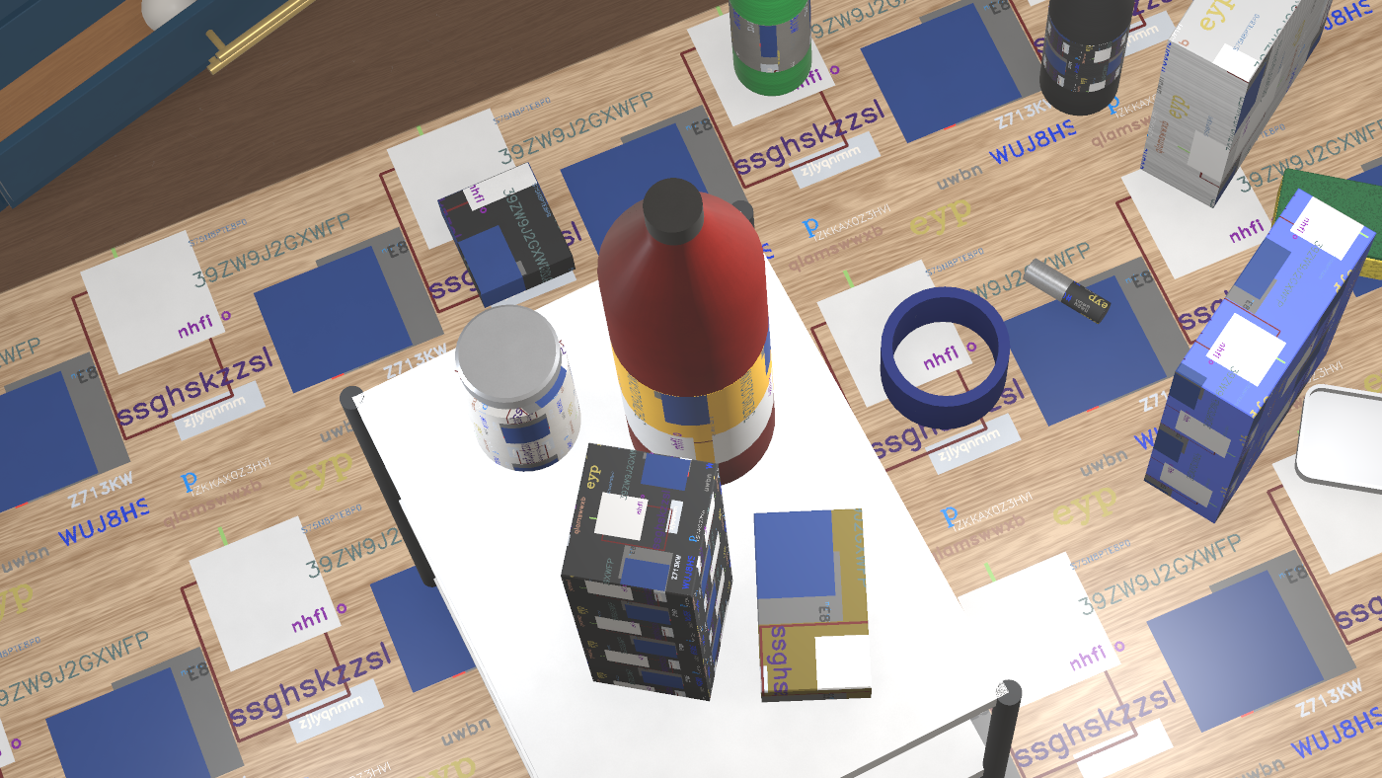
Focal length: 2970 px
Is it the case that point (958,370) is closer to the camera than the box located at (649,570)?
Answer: nope
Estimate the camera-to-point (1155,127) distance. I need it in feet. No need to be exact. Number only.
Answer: 7
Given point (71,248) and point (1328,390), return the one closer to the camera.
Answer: point (1328,390)
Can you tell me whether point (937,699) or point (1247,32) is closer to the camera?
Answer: point (937,699)
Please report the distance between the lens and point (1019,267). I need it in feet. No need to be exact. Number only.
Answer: 7
